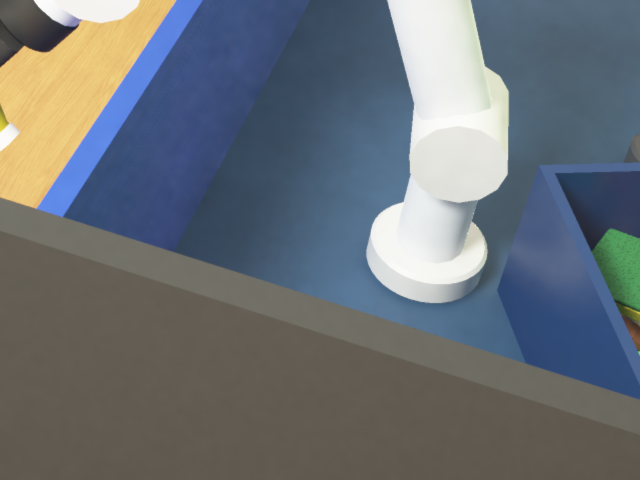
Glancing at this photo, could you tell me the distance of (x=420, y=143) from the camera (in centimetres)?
133.4

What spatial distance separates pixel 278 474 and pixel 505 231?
882 millimetres

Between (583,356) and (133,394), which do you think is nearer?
(133,394)

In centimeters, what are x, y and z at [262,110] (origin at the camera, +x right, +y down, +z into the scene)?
(-6.4, -14.5, 164.3)

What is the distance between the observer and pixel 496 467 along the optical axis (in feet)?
2.18

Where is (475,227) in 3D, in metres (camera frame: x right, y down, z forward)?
(0.160, -0.013, 1.502)

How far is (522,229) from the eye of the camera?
142.0cm

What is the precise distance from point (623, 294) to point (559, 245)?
0.07 m

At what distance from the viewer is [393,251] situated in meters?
1.46

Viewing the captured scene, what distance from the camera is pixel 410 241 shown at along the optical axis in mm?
1448

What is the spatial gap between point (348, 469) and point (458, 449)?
2.35 inches

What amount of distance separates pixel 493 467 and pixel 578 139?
1073 mm

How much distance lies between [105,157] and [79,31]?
2.07m

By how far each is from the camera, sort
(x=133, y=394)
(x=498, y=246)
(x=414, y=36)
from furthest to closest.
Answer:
1. (x=498, y=246)
2. (x=414, y=36)
3. (x=133, y=394)

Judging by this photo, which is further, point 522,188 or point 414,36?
point 522,188

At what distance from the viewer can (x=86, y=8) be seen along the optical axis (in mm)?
1308

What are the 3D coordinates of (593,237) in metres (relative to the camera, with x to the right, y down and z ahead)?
(0.270, -0.002, 1.446)

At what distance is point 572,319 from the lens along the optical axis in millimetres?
1314

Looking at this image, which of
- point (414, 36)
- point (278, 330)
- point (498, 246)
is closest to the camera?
point (278, 330)

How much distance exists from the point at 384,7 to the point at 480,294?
0.49 metres

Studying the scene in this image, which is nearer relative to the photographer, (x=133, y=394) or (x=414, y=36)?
(x=133, y=394)

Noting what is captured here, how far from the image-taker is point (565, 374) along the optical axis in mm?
1333

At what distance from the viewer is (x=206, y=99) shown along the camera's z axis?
4.575 ft
